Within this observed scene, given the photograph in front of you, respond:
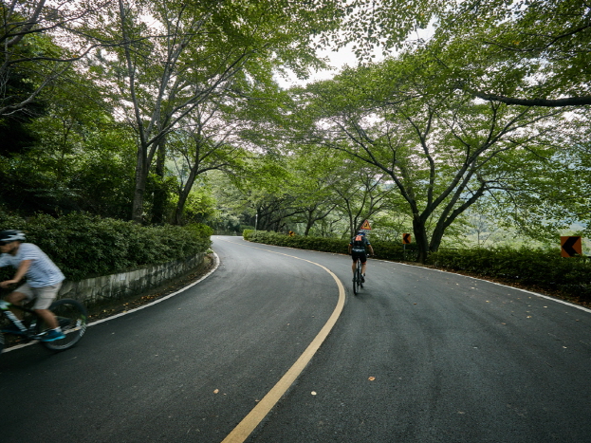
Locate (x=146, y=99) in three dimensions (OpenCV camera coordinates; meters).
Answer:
(-6.81, -5.59, 12.25)

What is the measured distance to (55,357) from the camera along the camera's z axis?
3.49 metres

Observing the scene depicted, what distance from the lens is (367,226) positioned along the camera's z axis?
57.3 feet

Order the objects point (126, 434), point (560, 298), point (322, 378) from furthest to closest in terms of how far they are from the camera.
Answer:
point (560, 298), point (322, 378), point (126, 434)

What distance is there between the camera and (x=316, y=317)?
4991 millimetres

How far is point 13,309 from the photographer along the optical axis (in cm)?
349

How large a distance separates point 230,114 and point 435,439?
1455cm

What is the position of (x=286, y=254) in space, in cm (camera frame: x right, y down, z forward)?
(-66, 225, 1821)

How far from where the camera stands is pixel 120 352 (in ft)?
11.8

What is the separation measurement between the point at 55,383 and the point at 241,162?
1397 centimetres

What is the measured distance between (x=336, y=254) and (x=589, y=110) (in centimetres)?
1434

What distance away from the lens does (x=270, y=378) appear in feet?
9.66

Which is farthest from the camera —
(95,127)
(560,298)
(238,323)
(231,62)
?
(95,127)

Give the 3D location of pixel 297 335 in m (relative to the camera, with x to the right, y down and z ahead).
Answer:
(0.03, 1.76, 4.13)

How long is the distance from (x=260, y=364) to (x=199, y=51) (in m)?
10.9

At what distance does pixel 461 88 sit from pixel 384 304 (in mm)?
7013

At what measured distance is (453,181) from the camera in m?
13.7

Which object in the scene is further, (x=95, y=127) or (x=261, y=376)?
(x=95, y=127)

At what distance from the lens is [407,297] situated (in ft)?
21.5

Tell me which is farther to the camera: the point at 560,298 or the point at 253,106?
the point at 253,106

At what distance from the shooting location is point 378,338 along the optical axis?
4.02 meters

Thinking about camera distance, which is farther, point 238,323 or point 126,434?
point 238,323

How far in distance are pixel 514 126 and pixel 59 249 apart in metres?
16.5
